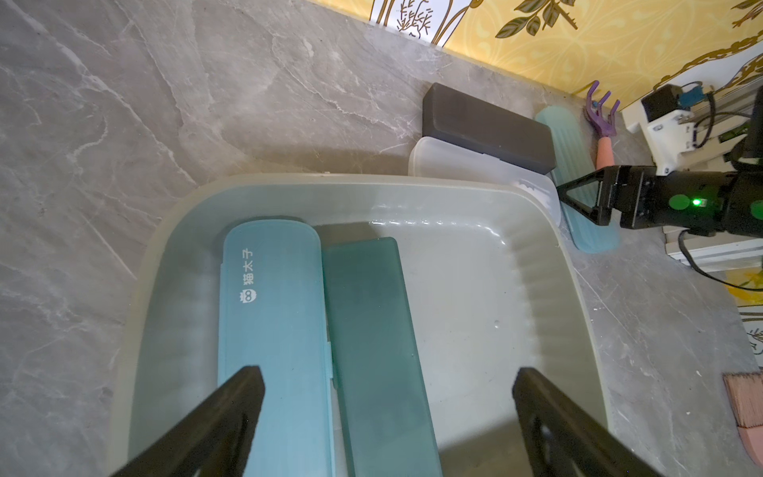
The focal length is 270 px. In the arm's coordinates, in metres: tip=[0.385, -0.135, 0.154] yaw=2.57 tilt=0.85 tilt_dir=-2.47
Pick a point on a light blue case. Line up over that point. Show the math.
Light blue case: at (274, 336)
Where the gripper would land: (327, 352)
Offset right in the picture ≈ -0.040 m
Offset up in the picture ≈ 0.011 m
Picture right, in the arm's axes = (cos(yaw), sin(yaw)) = (cos(2.57), sin(2.57)) = (-0.841, 0.541)
Picture up, in the arm's axes = (-sin(yaw), cos(yaw)) = (-0.541, -0.841)
Move = offset right * picture right + offset up * picture up = -0.040 * (-0.841, 0.541) + 0.011 * (-0.541, -0.841) = (0.028, -0.031) m
New position = tip + move = (0.385, -0.135) + (0.028, -0.031) = (0.413, -0.166) m
Distance to move = sqrt(0.028^2 + (-0.031)^2) = 0.042 m
Lined up before moving (within 0.02 m)? 0.042 >= 0.02, so no
